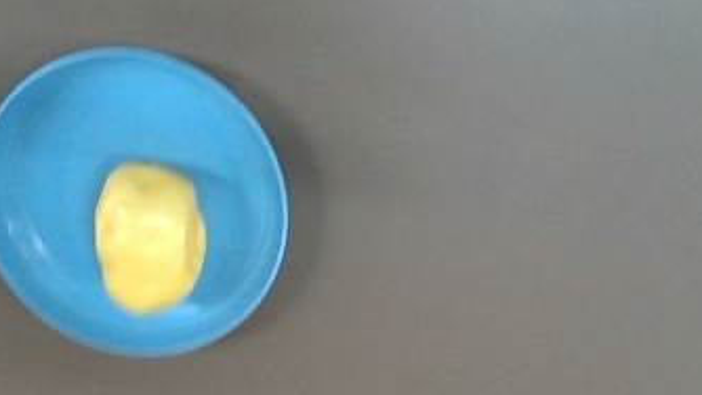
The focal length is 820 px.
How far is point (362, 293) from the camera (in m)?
0.527
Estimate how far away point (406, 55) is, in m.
0.477
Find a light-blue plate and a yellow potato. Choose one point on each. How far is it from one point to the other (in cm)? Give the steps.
Light-blue plate: at (40, 143), depth ≈ 51.1 cm
Yellow potato: at (148, 238), depth ≈ 47.1 cm
Offset across the image ≈ 9.4 cm
Depth offset = 51.1 - 47.1 = 4.0 cm
Total distance = √(offset across the image² + depth offset²) = √(9.4² + 4.0²) = 10.2 cm
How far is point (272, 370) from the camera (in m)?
0.554
